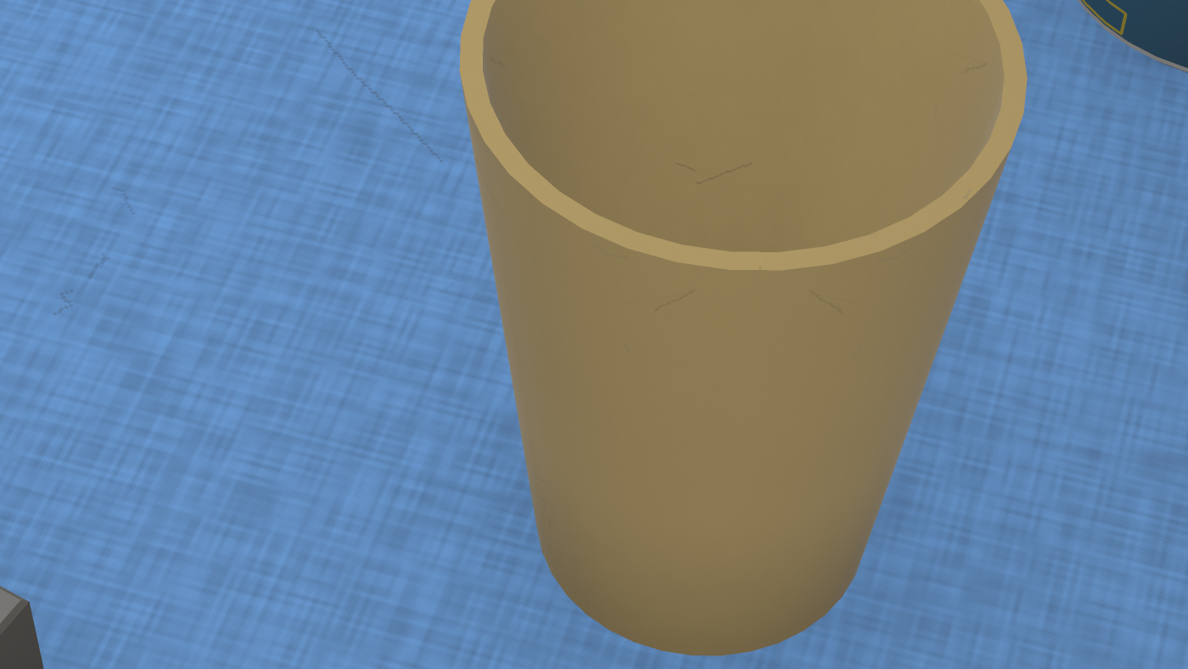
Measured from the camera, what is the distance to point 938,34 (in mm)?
402

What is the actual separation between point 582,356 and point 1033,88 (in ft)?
0.543

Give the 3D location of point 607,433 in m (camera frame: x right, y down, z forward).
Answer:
(0.002, 0.014, 0.399)

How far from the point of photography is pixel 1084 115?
0.520 meters

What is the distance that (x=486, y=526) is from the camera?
458 millimetres

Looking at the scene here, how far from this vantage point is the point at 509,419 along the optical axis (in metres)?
0.472

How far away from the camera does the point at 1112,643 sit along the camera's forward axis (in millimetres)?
447

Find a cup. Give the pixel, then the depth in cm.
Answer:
[718,364], 37.6 cm

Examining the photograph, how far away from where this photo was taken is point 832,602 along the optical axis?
17.62 inches

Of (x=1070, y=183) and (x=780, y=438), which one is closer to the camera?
(x=780, y=438)

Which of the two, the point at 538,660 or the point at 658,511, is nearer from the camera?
the point at 658,511

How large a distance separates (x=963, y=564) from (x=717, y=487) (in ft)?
0.227

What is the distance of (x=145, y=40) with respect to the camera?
0.526 metres

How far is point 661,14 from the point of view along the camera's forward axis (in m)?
0.418

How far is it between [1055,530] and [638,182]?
88 millimetres

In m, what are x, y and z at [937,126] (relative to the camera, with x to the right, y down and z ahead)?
(0.048, -0.029, 0.409)

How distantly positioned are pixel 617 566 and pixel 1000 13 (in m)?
0.100

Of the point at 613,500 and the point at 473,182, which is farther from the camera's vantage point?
the point at 473,182
